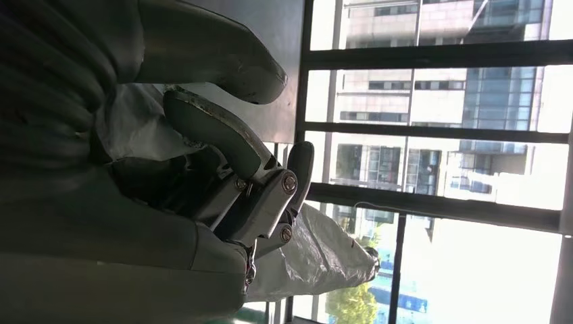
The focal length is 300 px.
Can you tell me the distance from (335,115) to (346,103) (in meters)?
0.132

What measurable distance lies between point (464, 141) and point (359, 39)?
1.145m

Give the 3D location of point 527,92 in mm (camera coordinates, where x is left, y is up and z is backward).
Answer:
(-1702, 489, -2112)

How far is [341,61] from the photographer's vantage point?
7.930ft

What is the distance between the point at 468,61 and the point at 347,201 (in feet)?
4.481

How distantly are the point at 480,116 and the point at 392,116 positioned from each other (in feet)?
2.027

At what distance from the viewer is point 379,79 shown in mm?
2465

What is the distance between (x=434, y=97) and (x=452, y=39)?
1.424 feet

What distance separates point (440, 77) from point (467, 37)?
0.327 m

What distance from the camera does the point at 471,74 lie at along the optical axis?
2.236 meters

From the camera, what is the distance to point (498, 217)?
2.109 m

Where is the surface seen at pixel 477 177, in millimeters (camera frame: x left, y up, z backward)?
(-1437, -124, -2256)

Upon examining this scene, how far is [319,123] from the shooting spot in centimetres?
254.8

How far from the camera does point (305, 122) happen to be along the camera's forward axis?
2566mm

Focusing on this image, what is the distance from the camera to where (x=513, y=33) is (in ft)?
6.870

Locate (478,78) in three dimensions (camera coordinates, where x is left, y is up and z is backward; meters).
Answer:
(-1.425, 0.613, -2.219)

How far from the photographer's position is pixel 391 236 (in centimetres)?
250.0

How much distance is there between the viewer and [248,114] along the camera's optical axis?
0.578 metres
